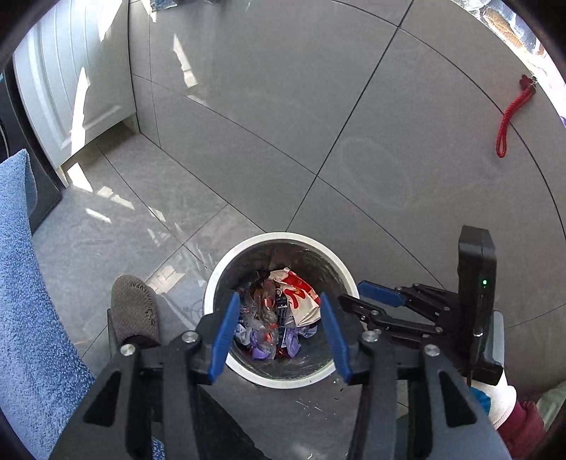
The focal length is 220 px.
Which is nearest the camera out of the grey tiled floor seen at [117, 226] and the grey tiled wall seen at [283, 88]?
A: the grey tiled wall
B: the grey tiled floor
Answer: A
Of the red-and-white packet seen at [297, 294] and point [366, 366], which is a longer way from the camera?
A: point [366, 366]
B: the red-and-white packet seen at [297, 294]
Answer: B
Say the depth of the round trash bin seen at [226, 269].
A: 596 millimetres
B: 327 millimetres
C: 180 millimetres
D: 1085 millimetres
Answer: B
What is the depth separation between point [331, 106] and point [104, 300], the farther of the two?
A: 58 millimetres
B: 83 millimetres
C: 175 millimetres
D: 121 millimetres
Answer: C
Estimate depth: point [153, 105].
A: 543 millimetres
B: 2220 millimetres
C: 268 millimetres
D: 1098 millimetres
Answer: A
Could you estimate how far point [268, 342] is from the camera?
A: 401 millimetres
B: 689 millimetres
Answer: A
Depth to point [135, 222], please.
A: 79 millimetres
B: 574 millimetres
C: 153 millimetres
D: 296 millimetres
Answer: B
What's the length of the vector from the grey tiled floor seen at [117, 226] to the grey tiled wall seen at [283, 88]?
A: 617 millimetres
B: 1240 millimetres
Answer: A
